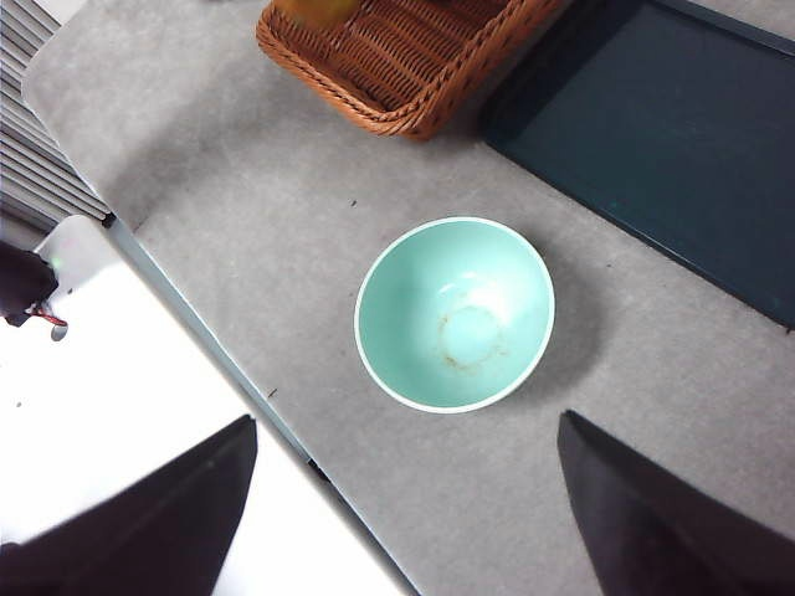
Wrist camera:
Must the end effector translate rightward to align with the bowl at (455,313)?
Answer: yes
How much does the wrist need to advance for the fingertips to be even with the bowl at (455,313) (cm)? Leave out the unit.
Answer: 24.5
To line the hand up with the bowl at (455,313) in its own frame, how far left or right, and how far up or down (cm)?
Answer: 3.2 right, 7.6 down
